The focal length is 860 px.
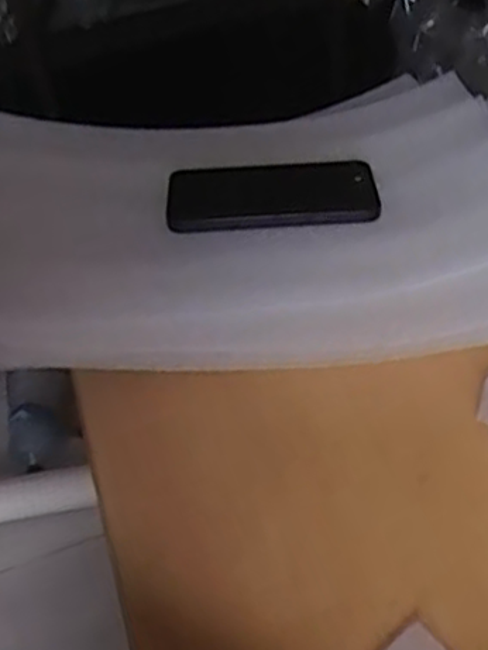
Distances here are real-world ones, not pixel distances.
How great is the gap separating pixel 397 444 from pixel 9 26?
1.016 metres

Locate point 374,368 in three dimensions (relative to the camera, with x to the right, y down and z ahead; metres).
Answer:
(0.080, 0.027, 0.528)

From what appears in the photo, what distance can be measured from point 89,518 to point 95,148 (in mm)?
846

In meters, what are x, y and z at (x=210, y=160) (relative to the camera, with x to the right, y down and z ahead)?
(-0.026, -0.130, 0.680)

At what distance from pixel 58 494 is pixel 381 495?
100.7cm

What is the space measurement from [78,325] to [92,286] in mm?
35

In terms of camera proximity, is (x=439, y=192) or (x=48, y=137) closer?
(x=439, y=192)

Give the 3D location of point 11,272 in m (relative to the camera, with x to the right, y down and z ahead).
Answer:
(-0.152, -0.034, 0.575)

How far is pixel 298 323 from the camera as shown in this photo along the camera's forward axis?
552mm

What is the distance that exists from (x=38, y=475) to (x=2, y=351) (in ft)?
3.047

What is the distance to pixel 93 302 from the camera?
56.6 cm

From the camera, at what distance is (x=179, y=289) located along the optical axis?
579mm

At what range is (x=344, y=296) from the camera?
0.560 meters

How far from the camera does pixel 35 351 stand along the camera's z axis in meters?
0.535

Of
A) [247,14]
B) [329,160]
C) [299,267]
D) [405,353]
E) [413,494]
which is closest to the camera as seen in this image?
[413,494]

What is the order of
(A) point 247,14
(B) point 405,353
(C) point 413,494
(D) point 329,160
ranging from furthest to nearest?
1. (A) point 247,14
2. (D) point 329,160
3. (B) point 405,353
4. (C) point 413,494

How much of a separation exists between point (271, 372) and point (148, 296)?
10.0 cm

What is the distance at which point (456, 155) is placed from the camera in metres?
0.641

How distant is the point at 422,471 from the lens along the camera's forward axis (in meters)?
0.484

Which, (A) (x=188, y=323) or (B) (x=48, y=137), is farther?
(B) (x=48, y=137)

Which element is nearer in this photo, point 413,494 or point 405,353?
point 413,494

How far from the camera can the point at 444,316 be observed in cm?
53.6

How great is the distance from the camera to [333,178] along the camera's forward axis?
2.124 ft
